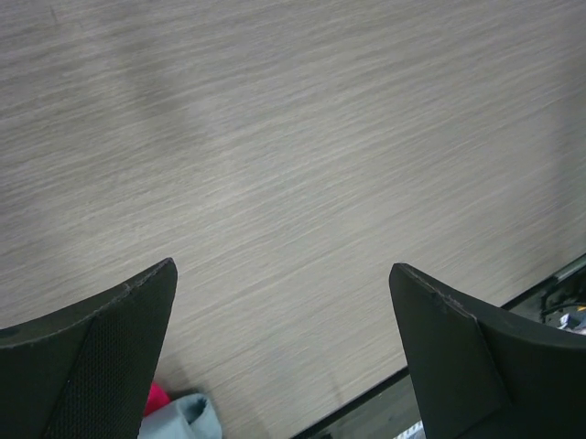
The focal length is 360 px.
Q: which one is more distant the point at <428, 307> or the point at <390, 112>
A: the point at <390, 112>
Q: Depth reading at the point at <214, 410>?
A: 391 mm
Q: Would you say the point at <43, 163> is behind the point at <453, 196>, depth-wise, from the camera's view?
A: no
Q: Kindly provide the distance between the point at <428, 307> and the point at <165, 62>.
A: 257 mm
